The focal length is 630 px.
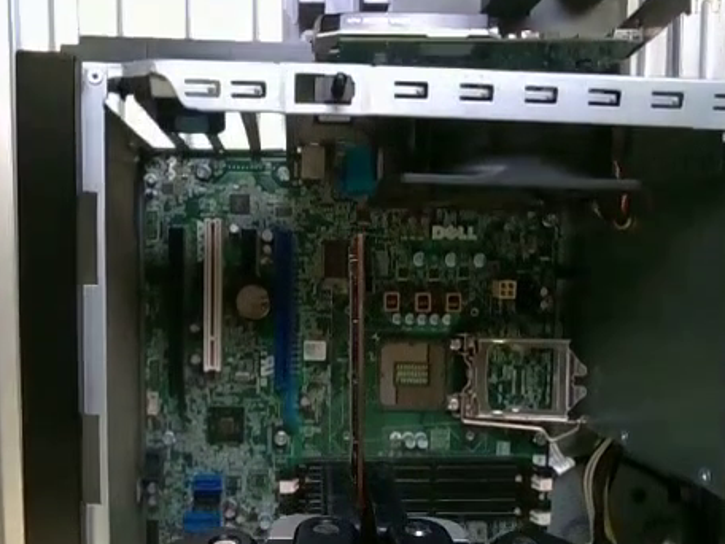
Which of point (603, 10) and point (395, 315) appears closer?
point (395, 315)

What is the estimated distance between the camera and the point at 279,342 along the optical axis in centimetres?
36.0

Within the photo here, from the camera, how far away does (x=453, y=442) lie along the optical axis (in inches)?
14.97

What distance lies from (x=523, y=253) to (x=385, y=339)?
9.7 cm

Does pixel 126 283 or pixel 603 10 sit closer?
pixel 126 283

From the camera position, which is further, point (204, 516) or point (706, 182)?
point (204, 516)

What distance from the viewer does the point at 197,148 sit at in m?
0.36

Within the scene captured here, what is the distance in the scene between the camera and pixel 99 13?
364 mm

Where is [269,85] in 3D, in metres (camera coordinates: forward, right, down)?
(0.208, -0.031, -0.061)

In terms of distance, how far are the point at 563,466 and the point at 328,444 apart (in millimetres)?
146

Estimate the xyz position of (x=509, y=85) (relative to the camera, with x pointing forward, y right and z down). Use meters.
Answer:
(0.219, 0.049, -0.062)

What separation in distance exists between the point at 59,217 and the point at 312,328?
0.19 m

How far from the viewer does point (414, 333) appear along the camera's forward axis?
376 millimetres

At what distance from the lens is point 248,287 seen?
1.176 feet

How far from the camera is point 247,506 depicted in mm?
365

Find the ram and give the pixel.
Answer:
(358, 376)

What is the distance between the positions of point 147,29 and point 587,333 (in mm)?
310

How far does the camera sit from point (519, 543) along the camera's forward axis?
10.8 cm
